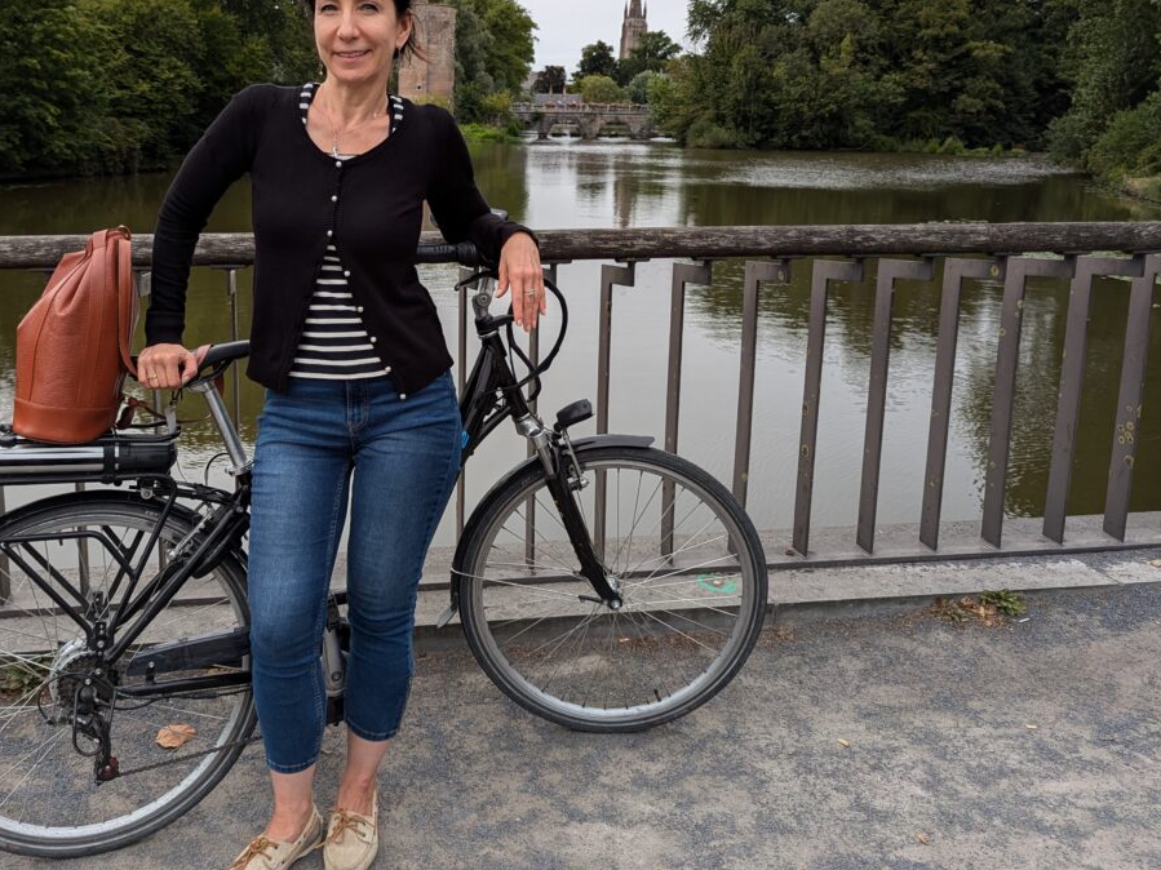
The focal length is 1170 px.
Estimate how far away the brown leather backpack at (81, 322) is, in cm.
209.4
